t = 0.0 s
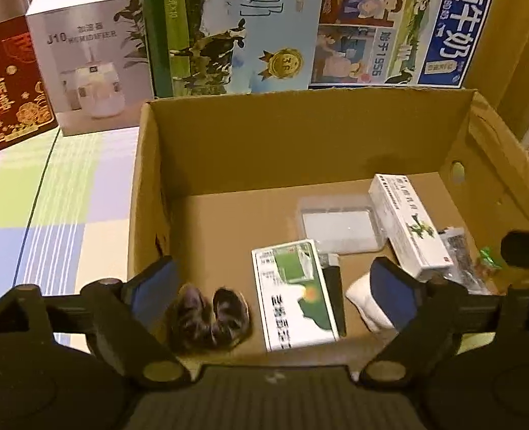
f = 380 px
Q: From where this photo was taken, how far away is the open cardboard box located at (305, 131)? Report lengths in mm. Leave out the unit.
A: 347
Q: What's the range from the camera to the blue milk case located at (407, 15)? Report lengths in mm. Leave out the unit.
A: 437
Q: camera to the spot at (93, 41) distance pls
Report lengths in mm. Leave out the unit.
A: 349
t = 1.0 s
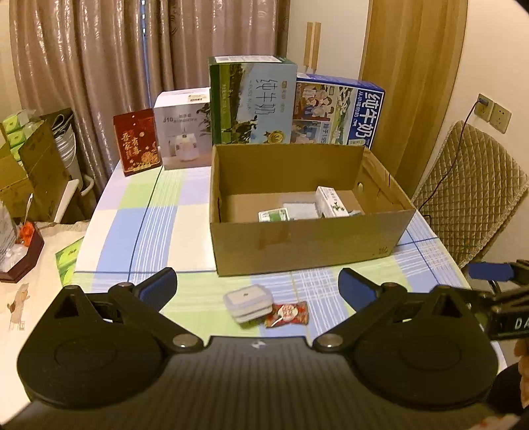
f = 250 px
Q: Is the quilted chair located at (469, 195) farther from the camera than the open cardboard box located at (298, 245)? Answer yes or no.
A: Yes.
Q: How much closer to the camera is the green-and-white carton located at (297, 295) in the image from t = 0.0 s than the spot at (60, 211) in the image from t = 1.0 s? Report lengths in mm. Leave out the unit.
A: 621
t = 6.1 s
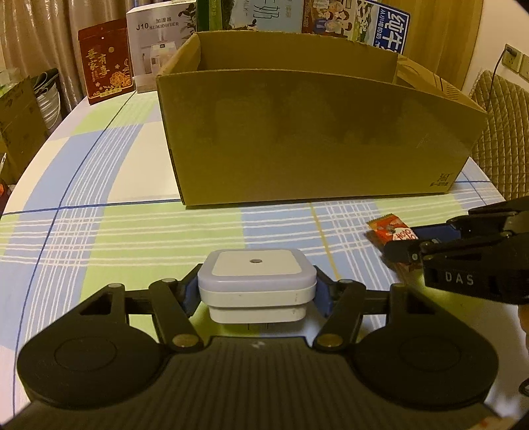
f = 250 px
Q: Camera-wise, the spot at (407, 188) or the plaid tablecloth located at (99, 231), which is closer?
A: plaid tablecloth located at (99, 231)
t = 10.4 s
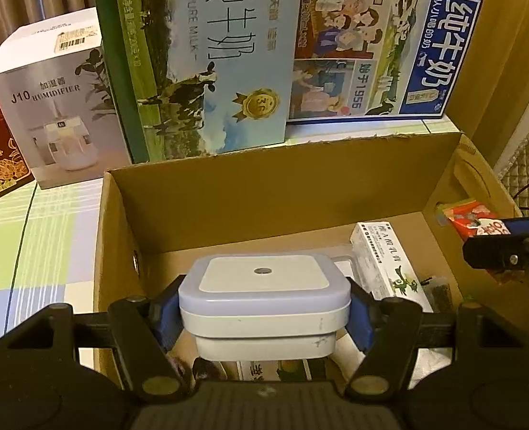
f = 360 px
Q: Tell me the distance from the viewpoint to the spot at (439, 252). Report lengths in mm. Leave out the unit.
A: 372
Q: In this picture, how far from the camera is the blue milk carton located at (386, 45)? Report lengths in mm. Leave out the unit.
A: 407
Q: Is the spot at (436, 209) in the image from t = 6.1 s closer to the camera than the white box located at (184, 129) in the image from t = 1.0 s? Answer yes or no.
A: Yes.
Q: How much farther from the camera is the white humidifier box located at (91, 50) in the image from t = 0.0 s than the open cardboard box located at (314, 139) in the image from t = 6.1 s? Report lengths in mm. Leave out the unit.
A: 173
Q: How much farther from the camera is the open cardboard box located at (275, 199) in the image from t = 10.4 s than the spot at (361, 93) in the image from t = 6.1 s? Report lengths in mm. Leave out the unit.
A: 170
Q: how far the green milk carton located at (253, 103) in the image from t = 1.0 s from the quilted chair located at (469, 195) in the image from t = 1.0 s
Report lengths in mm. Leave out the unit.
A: 829
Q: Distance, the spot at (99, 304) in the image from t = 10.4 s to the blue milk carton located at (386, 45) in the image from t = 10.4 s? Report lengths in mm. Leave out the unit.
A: 430
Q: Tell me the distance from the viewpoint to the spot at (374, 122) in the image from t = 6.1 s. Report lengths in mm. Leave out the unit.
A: 173
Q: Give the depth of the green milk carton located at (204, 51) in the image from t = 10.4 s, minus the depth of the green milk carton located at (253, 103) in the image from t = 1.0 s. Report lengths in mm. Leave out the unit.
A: -207
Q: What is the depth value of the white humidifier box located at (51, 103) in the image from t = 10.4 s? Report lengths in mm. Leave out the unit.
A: 313
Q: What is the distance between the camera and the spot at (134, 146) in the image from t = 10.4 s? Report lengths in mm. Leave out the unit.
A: 395
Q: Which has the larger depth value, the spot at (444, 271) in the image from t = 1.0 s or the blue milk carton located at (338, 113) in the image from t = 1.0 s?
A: blue milk carton located at (338, 113) in the image from t = 1.0 s
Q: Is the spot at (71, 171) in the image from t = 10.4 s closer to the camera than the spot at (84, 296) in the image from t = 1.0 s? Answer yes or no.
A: No.
